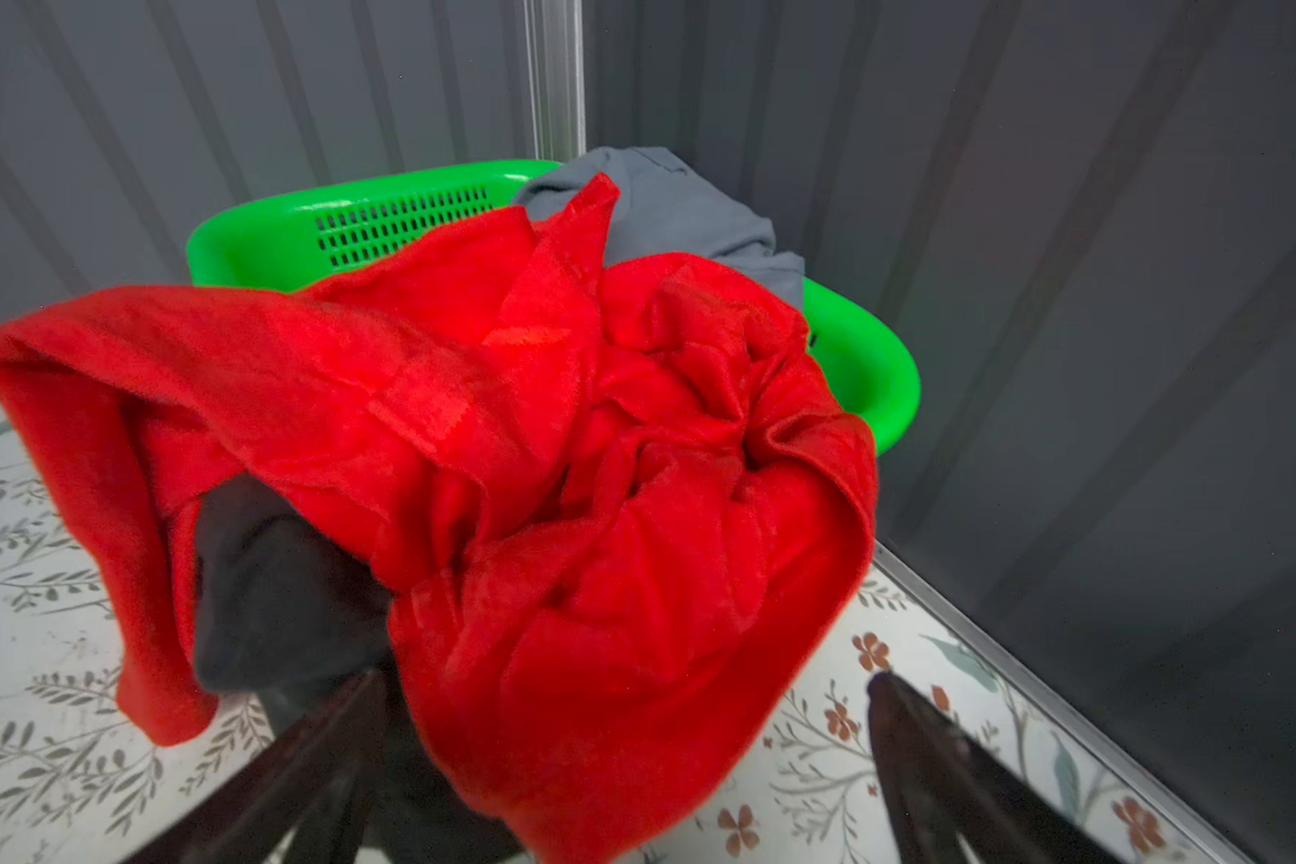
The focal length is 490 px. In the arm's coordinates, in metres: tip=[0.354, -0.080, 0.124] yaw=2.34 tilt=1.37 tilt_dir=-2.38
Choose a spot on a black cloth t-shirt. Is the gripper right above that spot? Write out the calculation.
Black cloth t-shirt: pixel (274, 593)
Spot straight below the gripper: (620, 739)
Error right in the image ≈ -0.083 m
Error up in the image ≈ 0.026 m
Image right, in the arm's axes = (cos(yaw), sin(yaw)) = (cos(2.34), sin(2.34)) = (-0.696, 0.718)
Image up, in the arm's axes = (-sin(yaw), cos(yaw)) = (-0.718, -0.696)
Move = error right × image right + error up × image up = -0.083 × (-0.696, 0.718) + 0.026 × (-0.718, -0.696) = (0.039, -0.078) m
New position = tip + move = (0.354, -0.080) + (0.039, -0.078) = (0.393, -0.158) m
Length of the move = √(0.039² + (-0.078)²) = 0.087 m
Lined up (within 0.02 m)? 0.087 ≥ 0.02, so no
